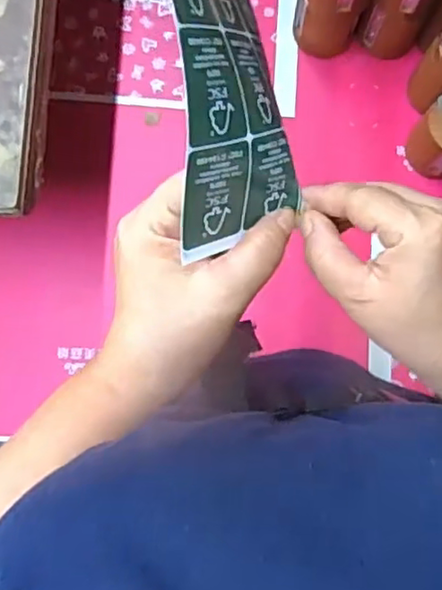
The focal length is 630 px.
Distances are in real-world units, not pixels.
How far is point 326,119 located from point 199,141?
597mm

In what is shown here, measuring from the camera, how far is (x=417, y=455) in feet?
0.69

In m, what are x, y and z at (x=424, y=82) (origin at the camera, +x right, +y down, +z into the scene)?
(0.251, -0.262, 0.738)

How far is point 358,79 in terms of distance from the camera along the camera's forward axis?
2.629ft

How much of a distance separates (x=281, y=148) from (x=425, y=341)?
0.345ft

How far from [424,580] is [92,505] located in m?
0.10

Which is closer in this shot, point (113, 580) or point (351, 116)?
point (113, 580)

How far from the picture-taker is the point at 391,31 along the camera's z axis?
73.8 cm

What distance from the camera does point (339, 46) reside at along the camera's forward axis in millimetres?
768

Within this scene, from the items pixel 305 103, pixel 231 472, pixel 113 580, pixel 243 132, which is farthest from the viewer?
pixel 305 103

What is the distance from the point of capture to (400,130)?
0.80 metres

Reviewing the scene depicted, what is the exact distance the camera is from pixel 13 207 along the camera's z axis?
560 mm

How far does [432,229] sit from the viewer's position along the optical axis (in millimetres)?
251

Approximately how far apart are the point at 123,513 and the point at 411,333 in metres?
0.14

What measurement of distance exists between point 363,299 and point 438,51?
1.738 ft

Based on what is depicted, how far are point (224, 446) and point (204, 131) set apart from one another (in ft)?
0.38

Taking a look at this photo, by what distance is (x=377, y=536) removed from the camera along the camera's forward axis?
180 millimetres

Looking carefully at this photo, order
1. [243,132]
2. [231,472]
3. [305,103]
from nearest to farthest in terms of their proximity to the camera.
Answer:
[231,472], [243,132], [305,103]

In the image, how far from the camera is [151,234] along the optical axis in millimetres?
271

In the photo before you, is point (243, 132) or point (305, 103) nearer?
point (243, 132)

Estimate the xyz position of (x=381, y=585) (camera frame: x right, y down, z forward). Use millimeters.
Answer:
(43, 76, 167)

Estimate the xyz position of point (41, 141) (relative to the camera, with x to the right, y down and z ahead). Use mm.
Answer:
(-160, -141, 590)
